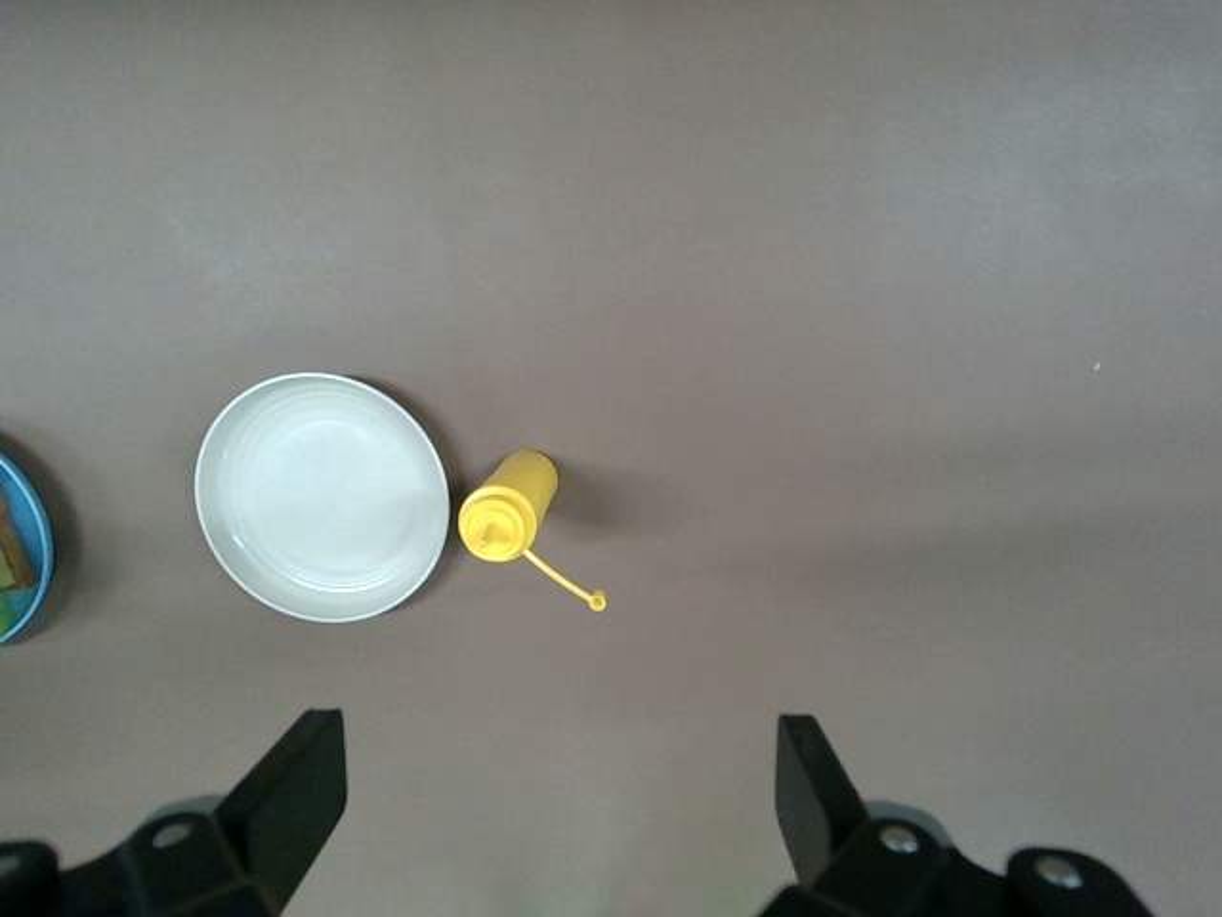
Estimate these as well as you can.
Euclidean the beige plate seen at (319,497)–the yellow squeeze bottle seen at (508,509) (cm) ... 23.5
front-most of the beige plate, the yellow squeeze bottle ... yellow squeeze bottle
